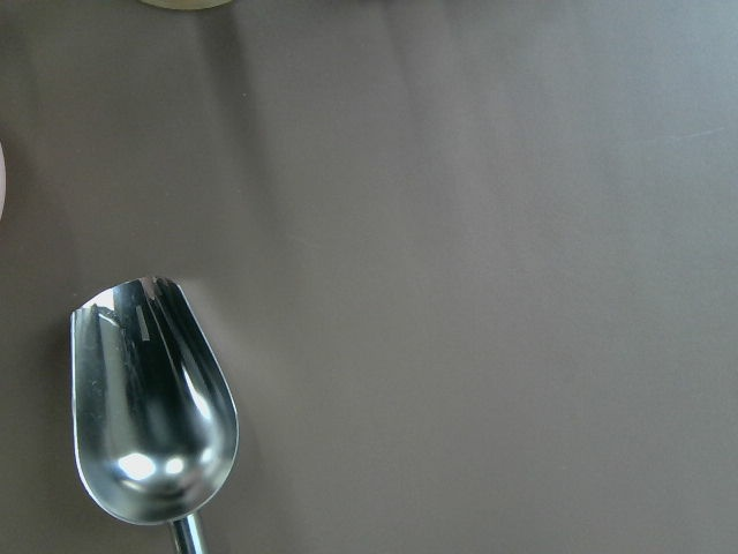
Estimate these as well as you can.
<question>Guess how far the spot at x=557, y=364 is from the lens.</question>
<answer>36.6 centimetres</answer>
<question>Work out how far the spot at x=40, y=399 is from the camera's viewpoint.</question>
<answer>34.9 centimetres</answer>
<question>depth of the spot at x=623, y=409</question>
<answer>36.9 centimetres</answer>
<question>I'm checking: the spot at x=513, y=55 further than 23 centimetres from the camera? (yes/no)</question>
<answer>yes</answer>
